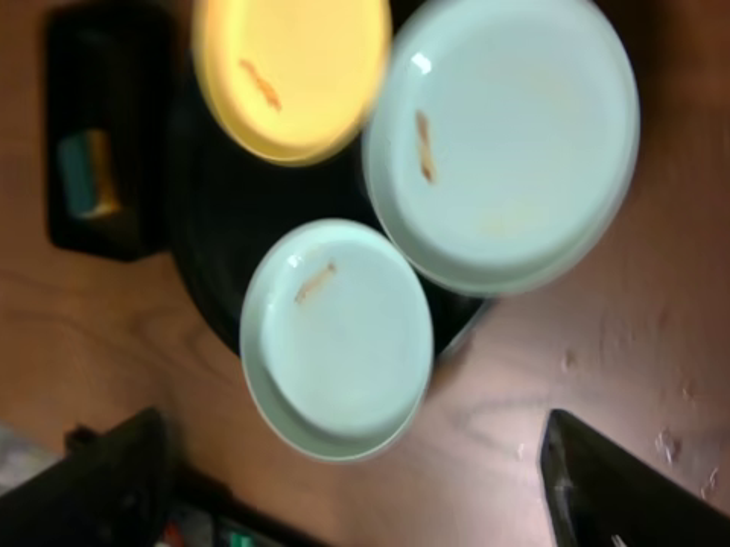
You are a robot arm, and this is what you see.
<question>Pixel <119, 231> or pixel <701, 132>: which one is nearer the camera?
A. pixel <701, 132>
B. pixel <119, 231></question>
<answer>A</answer>
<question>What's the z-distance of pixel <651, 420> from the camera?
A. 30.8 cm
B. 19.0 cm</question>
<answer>A</answer>
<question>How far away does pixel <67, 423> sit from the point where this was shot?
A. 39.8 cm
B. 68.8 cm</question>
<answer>B</answer>
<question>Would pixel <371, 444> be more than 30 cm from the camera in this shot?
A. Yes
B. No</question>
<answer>A</answer>
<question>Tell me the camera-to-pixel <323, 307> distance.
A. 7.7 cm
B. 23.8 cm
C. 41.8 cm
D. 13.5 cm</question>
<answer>C</answer>
